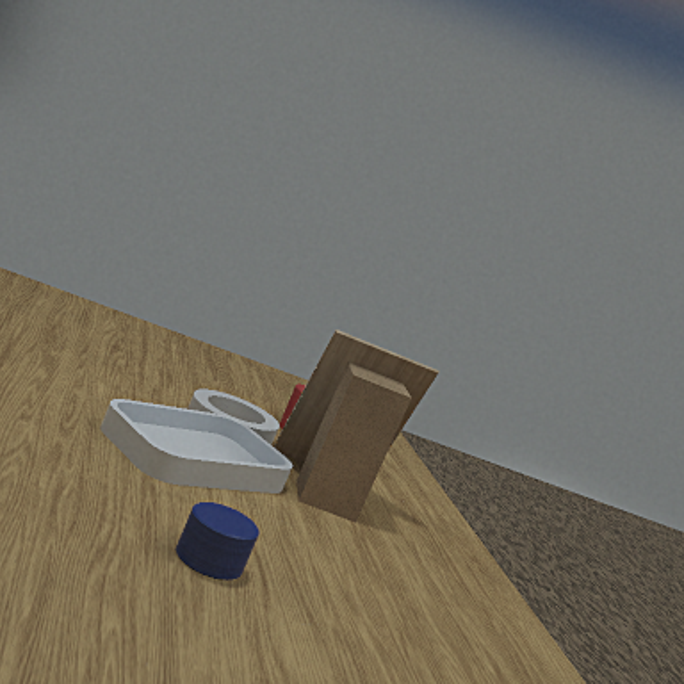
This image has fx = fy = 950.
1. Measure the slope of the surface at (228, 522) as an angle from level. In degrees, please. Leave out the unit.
0
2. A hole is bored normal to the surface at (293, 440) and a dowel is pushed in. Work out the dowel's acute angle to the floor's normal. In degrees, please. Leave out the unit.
62
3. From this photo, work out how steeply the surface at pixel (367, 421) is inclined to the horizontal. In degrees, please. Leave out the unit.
90
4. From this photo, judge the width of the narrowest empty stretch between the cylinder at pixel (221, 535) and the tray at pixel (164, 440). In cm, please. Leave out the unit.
11.5
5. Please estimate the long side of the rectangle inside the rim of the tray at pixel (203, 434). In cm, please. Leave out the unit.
17.0
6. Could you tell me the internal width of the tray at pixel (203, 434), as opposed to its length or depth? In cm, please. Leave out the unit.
11.8
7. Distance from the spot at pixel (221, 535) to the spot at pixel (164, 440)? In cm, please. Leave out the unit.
26.7
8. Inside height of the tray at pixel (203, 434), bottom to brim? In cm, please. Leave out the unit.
2.1
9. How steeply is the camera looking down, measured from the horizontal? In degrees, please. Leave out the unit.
9
